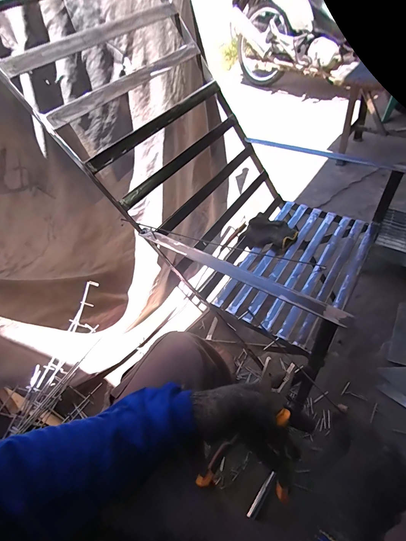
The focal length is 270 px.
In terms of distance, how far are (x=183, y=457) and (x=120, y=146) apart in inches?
20.72

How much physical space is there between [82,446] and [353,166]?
5.766 feet

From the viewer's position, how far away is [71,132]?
2.073 feet

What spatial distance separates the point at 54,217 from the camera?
69.5 cm

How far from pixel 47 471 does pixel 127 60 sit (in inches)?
32.03

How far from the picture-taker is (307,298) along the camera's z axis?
1.267 ft

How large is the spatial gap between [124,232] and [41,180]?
0.281m

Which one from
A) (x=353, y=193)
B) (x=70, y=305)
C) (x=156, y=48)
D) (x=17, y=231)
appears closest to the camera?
(x=17, y=231)

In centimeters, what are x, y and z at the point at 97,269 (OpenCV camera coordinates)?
(-33.4, 0.2, 90.1)

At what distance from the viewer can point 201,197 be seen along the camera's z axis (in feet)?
2.052

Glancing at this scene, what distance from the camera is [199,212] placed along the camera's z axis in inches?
45.45

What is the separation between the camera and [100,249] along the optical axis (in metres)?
0.881

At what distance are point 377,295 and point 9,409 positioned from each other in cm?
123.7

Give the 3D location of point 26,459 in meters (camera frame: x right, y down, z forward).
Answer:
(-0.183, 0.199, 0.285)

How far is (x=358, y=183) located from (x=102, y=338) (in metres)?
1.482

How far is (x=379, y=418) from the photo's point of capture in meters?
0.766

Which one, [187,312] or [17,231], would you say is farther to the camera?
[187,312]

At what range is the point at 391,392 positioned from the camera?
0.789 metres

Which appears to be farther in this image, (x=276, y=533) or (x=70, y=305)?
(x=70, y=305)

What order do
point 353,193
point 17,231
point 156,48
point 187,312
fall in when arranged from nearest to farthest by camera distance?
point 17,231 < point 156,48 < point 187,312 < point 353,193

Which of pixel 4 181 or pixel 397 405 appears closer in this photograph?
pixel 4 181

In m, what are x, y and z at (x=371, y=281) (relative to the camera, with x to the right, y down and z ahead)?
(0.709, 0.051, 1.083)

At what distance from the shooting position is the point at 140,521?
0.312 m
